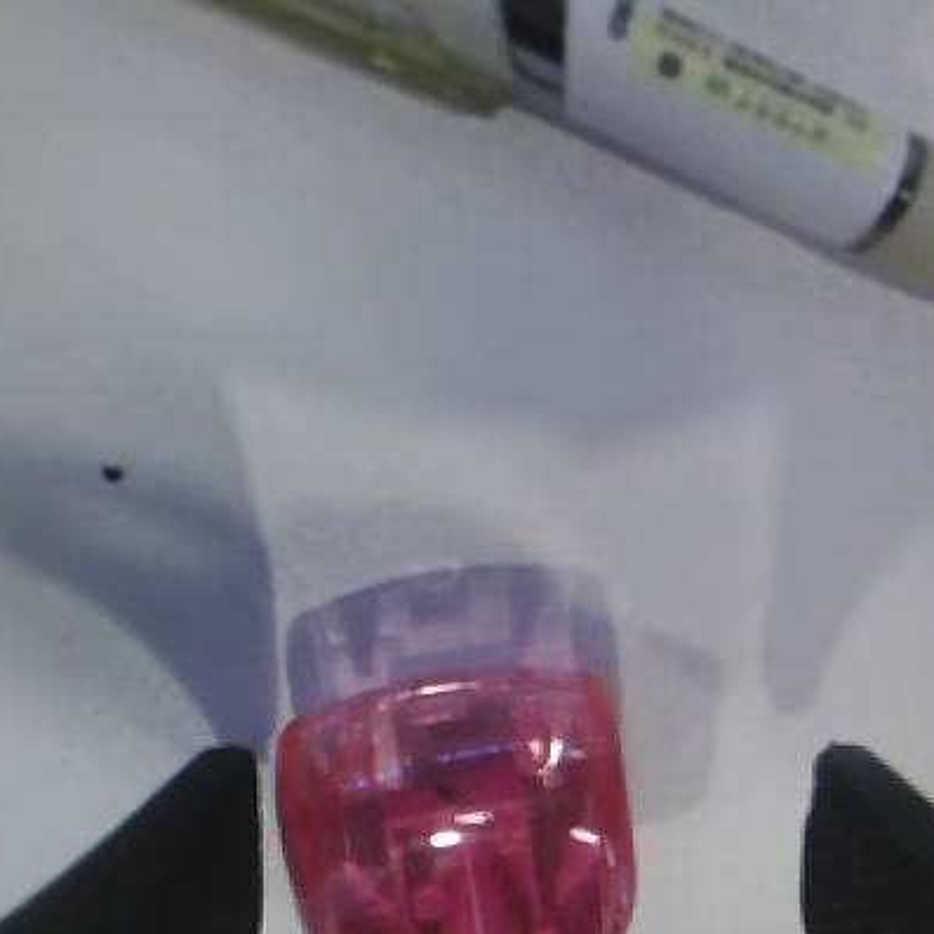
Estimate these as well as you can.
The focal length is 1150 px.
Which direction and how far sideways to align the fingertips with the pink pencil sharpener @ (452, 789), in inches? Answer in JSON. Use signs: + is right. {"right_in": -0.3}
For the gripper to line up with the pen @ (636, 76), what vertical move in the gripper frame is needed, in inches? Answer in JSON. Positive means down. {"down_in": -2.9}
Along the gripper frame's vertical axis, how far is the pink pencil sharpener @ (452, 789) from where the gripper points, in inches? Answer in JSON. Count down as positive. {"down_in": -0.2}
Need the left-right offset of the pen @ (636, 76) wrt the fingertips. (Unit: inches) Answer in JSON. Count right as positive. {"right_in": 0.3}
